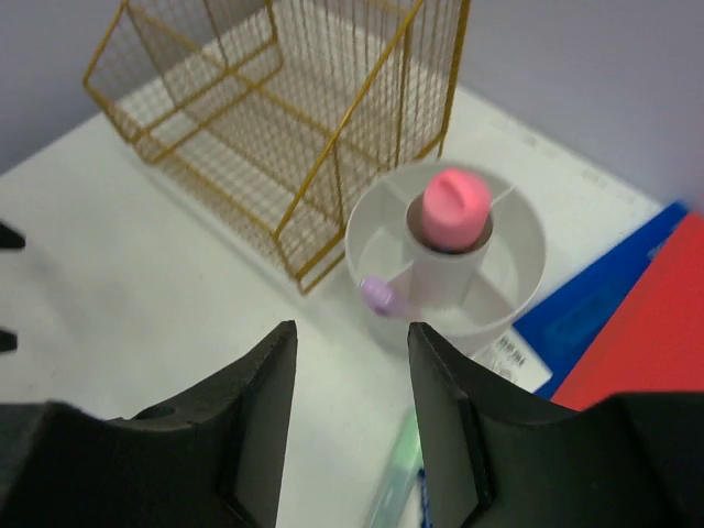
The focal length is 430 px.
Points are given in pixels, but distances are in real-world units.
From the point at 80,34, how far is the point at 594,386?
65.7 cm

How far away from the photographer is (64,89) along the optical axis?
0.530 m

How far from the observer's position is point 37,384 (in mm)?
380

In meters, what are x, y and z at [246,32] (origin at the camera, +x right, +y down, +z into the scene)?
(-0.139, -0.294, 0.538)

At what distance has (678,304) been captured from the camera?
1.221ft

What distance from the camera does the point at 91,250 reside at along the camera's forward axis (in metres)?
0.443

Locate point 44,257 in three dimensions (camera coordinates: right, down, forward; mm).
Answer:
(-323, -9, 442)

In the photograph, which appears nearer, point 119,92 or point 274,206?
point 274,206

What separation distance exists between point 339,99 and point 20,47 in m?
0.357

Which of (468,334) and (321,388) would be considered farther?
(321,388)

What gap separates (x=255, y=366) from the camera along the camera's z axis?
0.331 ft

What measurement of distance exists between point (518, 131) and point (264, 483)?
0.483 m

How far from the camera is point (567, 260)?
408 millimetres

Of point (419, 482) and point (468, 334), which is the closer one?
point (468, 334)

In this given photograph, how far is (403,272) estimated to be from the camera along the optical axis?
1.023 ft

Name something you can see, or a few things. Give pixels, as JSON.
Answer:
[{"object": "round white caddy", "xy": [463, 326]}]

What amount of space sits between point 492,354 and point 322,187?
0.237m

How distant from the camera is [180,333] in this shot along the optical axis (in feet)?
1.298
